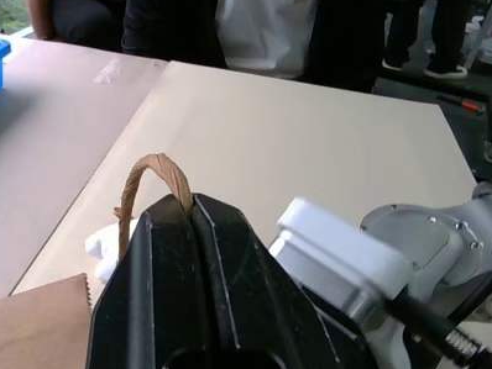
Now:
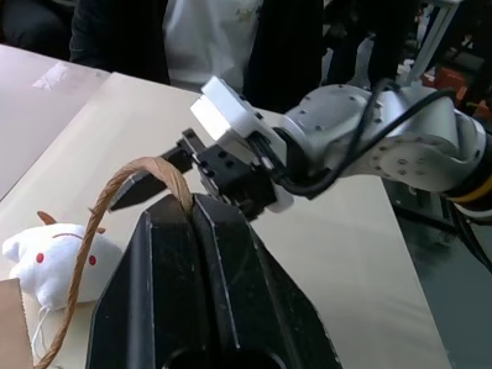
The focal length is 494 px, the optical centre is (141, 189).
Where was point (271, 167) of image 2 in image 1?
moved
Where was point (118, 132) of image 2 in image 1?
[182, 122]
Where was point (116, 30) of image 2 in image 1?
[169, 17]
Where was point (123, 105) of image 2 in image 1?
[184, 94]
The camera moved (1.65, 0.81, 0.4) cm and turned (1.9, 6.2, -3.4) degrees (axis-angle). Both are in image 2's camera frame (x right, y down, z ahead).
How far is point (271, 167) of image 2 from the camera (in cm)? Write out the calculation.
Same point in image 1: it moved, so can't triangulate
Depth by eye ≈ 32.5 cm
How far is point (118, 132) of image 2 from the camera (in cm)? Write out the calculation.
Same point in image 1: (182, 122)
Lens distortion: small
With the camera's turn undone = (182, 122) rotated by (-1.9, -6.2, 3.4) degrees = (132, 140)
Shift in x = 132 - 118 = 14 px
Pixels from centre = 132 - 141 = -9 px
Depth = (focal length * move right - pixels from centre * move ahead) / shift = (494 * 1.65 - (-9) * 0.4) / 14 = (815.1 - (-3.6)) / 14 = 818.7 / 14 = 58.5 cm
